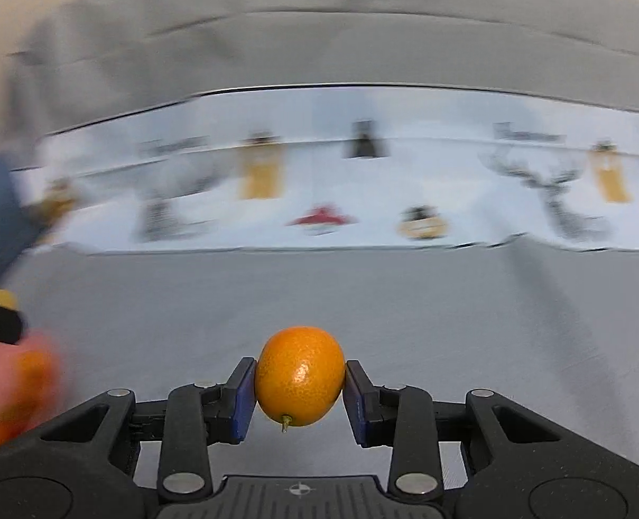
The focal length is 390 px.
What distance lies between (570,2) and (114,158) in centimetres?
88.2

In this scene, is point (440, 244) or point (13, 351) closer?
point (13, 351)

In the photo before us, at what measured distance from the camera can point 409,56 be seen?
56.8 cm

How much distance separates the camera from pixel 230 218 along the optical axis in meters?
0.562

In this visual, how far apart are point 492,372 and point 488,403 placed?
0.254 m

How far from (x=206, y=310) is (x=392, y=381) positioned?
20.6cm

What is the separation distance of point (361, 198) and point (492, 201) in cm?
19.6

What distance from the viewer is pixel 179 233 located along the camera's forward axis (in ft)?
1.787

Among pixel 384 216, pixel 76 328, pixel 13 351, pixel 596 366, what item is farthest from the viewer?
pixel 384 216

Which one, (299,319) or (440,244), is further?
(440,244)

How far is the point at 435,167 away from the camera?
599 millimetres

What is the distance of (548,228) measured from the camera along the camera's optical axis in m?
0.489

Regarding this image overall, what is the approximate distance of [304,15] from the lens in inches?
20.99

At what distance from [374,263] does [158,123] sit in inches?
16.50

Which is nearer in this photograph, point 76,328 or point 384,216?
point 76,328

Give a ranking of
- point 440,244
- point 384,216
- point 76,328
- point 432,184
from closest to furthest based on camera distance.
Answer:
point 76,328
point 440,244
point 384,216
point 432,184

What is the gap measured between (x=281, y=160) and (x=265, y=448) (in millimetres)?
459

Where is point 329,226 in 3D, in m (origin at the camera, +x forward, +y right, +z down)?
(0.532, 0.014, -0.044)

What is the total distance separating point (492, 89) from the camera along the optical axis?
57.7cm

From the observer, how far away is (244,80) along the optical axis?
21.91 inches

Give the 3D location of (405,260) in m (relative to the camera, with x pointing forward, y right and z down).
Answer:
(0.458, 0.100, 0.001)

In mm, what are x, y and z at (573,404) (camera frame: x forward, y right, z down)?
(263, 213, 117)

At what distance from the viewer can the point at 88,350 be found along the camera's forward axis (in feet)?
1.151
